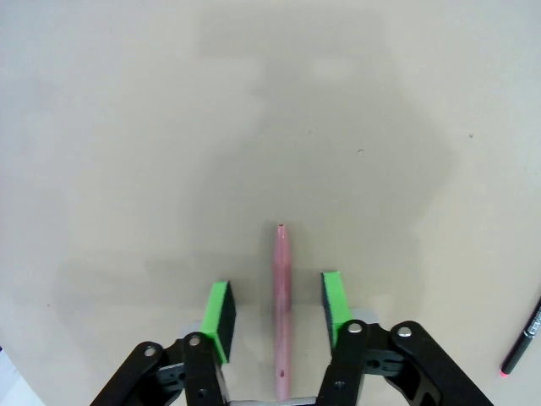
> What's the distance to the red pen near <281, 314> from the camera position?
About 16.1 centimetres
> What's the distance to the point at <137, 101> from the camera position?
About 12.8 centimetres
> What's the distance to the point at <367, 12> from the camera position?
About 10.7 centimetres
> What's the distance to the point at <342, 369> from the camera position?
About 8.3 centimetres
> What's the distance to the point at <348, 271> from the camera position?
About 15.3 centimetres
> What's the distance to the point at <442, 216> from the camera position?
About 13.8 centimetres
